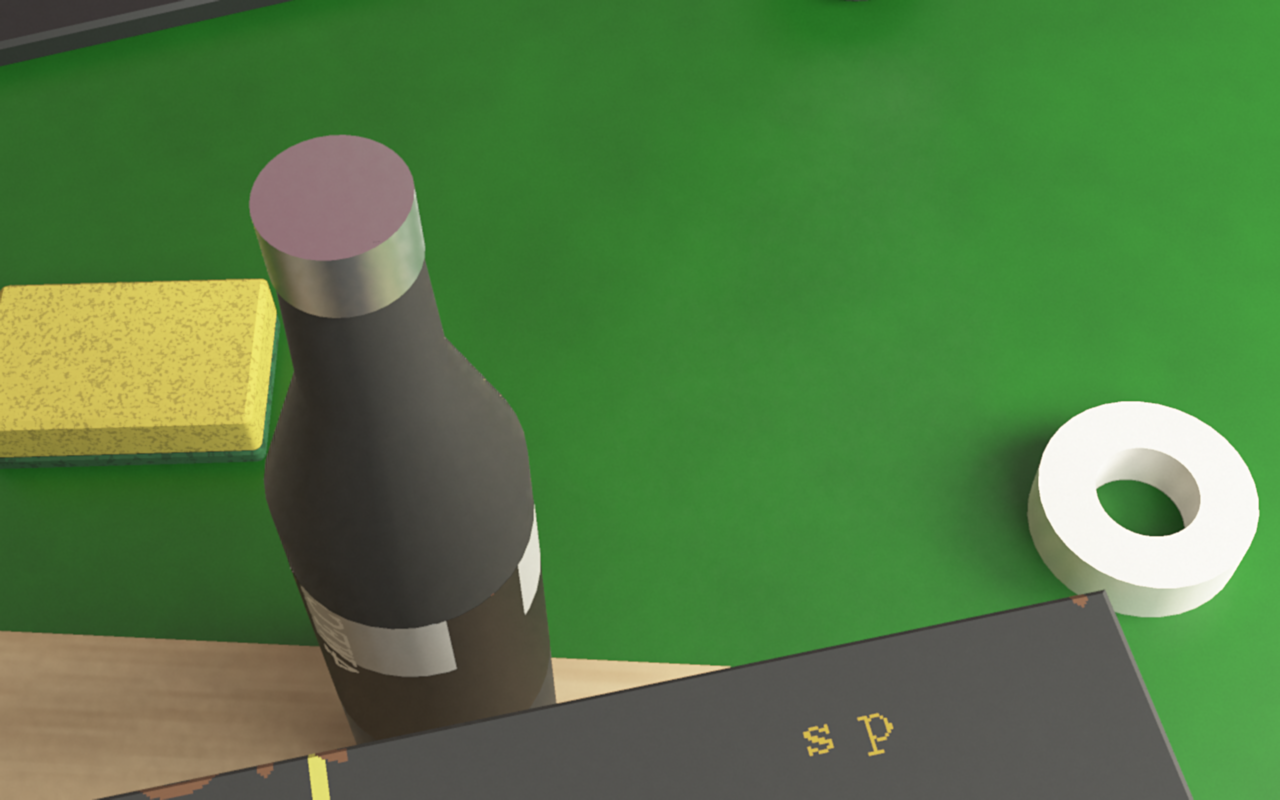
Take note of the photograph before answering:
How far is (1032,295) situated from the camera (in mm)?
587

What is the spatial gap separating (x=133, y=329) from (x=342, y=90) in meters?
0.143

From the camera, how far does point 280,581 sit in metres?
0.527

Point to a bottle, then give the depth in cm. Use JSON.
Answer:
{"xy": [394, 459], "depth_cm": 35.1}

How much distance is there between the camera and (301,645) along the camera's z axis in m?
0.515

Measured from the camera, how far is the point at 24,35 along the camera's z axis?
0.644 m

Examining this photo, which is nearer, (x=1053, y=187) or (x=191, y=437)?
(x=191, y=437)

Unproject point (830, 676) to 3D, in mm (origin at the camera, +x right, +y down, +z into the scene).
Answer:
(22, 32, 199)

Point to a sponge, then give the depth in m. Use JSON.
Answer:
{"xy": [136, 373], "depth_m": 0.540}

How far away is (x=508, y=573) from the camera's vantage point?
1.295ft

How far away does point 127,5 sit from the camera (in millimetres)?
653

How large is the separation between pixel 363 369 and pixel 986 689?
167 mm

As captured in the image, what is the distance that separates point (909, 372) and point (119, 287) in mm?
263

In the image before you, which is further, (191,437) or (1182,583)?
(191,437)

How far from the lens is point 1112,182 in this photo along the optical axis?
0.615 m

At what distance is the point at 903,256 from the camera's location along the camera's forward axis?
1.958 ft

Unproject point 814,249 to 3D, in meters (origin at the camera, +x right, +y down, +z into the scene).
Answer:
(0.062, -0.053, 0.599)

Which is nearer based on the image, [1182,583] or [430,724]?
[430,724]

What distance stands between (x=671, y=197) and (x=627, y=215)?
0.70 inches
